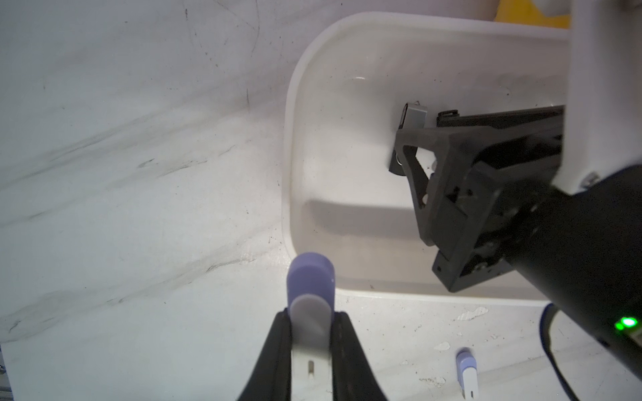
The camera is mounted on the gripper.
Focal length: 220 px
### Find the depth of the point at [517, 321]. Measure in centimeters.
Approximately 24.5 cm

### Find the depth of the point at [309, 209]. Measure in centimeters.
Approximately 20.9 cm

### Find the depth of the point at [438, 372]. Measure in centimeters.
Approximately 25.9 cm

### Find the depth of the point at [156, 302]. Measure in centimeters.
Approximately 23.2 cm

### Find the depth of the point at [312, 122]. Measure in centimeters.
Approximately 19.2 cm

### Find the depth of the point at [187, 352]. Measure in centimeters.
Approximately 24.7 cm

